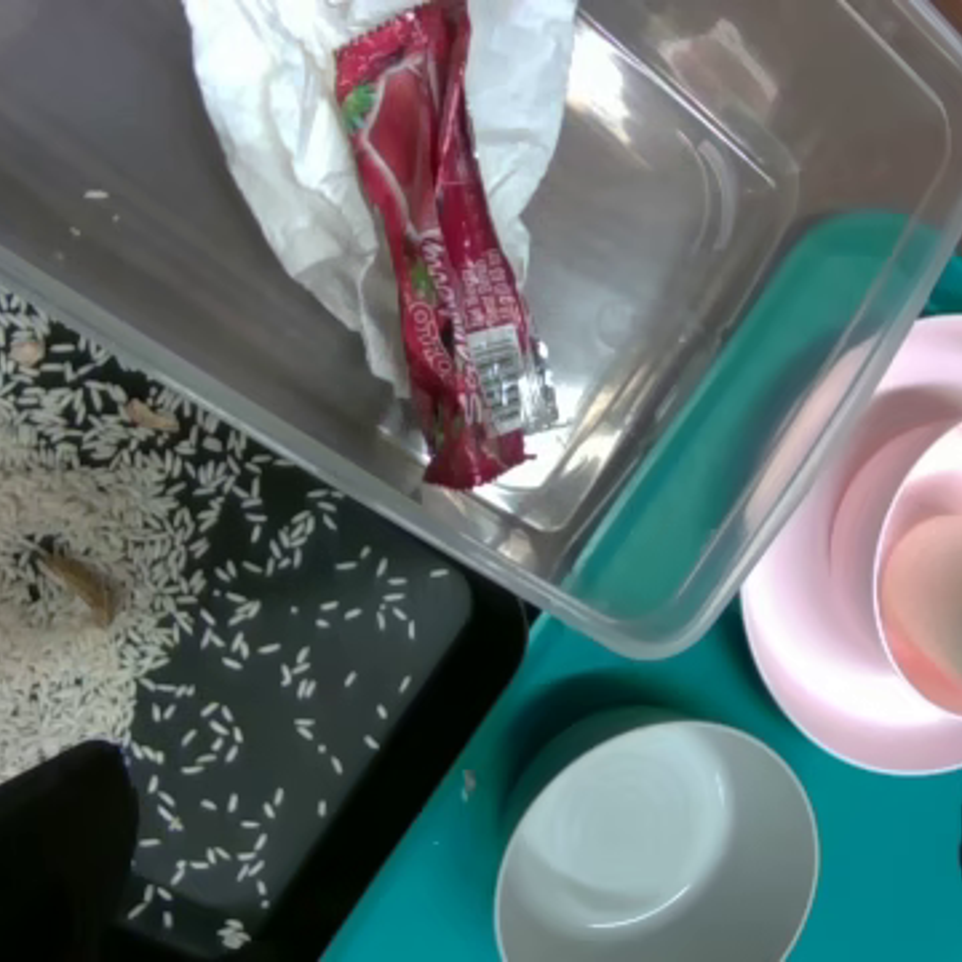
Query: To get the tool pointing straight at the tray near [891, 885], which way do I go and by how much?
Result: 0.151 m to the right, 0.259 m down
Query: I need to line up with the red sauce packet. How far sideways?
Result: 0.024 m to the left
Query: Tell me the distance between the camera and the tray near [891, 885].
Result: About 0.386 m
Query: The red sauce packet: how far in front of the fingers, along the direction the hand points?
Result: About 0.187 m
